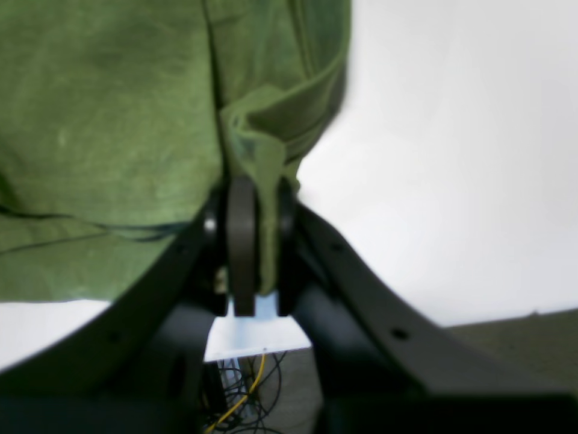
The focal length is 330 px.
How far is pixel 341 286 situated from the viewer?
2.77 inches

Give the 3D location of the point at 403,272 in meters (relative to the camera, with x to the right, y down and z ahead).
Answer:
(0.047, 0.023, 0.142)

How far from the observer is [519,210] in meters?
0.14

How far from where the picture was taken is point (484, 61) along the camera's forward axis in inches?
5.43

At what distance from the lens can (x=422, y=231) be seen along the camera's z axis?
0.14 meters

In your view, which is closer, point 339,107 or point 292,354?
point 339,107

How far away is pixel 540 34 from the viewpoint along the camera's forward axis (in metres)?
0.14

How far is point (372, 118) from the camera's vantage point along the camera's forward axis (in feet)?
0.47

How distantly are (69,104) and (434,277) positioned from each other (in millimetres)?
185

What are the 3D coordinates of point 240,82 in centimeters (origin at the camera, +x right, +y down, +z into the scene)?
(-2.1, -5.6, 13.7)

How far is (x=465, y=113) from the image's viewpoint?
0.456 ft

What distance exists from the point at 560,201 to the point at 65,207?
0.675 ft

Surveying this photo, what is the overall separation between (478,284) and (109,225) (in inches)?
6.14

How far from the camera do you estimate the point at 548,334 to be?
881 millimetres

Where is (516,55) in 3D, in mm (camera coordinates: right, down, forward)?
(89, -63, 137)

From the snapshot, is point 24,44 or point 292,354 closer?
point 24,44

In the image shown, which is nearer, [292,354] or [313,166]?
[313,166]

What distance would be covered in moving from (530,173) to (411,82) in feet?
0.19

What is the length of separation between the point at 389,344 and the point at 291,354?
94.0 centimetres

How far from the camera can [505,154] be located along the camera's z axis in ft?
0.45

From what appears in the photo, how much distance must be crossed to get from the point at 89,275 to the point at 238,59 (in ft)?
0.38
